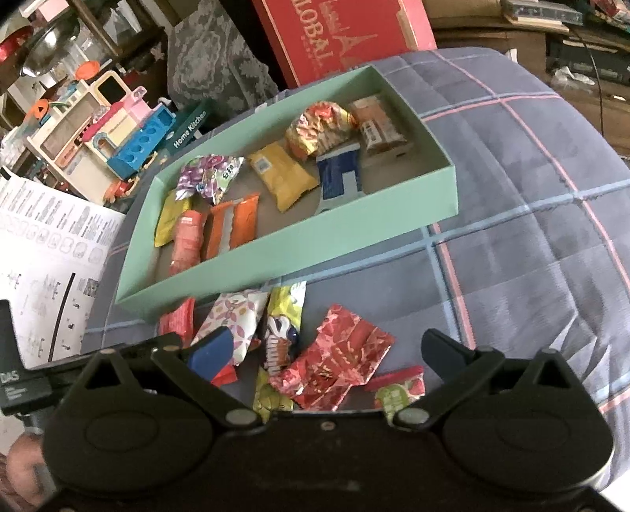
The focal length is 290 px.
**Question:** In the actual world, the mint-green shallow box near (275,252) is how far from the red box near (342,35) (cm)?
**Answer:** Roughly 51.3 centimeters in a straight line.

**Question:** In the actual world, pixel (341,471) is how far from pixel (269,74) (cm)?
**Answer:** Roughly 101.4 centimeters in a straight line.

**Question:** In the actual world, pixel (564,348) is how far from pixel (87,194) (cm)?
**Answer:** Roughly 116.8 centimeters in a straight line.

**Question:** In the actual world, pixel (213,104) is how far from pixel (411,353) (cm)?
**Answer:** Roughly 110.3 centimeters in a straight line.

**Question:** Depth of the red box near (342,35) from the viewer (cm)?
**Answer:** That's 47.1 centimeters.

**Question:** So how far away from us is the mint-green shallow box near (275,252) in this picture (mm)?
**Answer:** I'd say 242 millimeters.

